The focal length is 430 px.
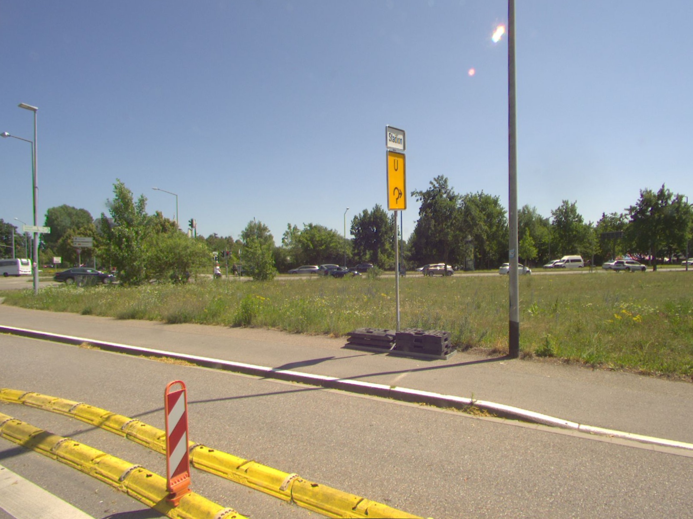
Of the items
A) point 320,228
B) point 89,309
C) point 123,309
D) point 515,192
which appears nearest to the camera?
point 515,192

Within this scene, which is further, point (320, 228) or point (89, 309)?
point (320, 228)

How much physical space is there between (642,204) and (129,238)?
58.0 metres

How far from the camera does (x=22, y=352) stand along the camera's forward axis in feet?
27.1

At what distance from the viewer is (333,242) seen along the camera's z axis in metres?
68.5

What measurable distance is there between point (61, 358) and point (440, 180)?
138 ft

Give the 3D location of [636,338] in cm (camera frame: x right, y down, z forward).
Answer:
(486, 128, 685)

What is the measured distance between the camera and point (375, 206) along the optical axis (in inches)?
2727

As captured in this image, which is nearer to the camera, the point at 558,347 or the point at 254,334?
the point at 558,347

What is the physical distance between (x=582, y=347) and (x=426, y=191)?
40.7 meters

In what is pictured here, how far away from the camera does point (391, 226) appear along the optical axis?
234 feet

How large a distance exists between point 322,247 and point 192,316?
198 ft

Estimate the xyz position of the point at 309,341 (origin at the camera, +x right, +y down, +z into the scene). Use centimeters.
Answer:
(-69, 148, 799)

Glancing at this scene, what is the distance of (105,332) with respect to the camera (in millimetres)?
9734

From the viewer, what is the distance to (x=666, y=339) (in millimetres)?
6526

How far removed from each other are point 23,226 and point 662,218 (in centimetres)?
6188

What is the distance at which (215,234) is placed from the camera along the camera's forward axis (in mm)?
60785

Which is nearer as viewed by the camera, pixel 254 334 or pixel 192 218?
pixel 254 334

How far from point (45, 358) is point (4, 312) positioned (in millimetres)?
9009

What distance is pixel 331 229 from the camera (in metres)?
74.0

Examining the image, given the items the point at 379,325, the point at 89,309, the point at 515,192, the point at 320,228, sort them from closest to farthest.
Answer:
the point at 515,192, the point at 379,325, the point at 89,309, the point at 320,228

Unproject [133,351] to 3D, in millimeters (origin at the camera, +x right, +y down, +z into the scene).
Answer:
(-3889, 1628, 8002)

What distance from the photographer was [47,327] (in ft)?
36.0
